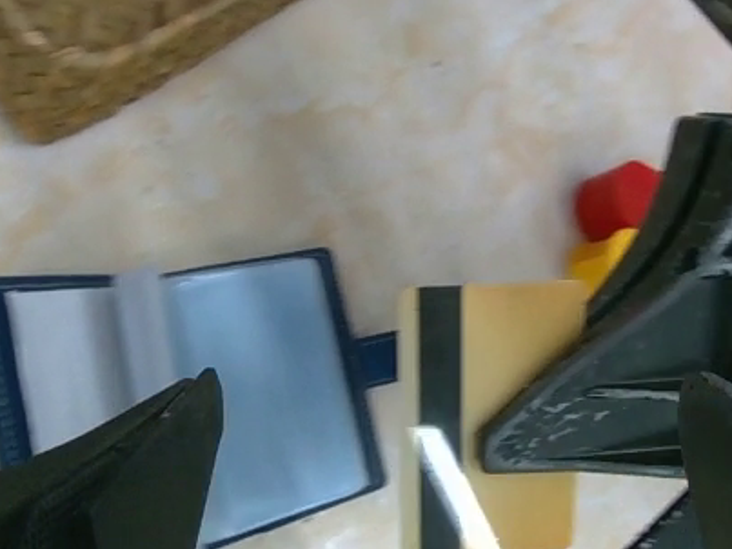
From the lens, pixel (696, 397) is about 133 millimetres away.
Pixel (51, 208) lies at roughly 291 millimetres from the camera.
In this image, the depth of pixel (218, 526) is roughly 284 millimetres.
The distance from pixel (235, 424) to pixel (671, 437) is 155 millimetres.
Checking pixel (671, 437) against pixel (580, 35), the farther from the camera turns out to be pixel (580, 35).
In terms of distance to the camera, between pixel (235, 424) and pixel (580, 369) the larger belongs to pixel (235, 424).
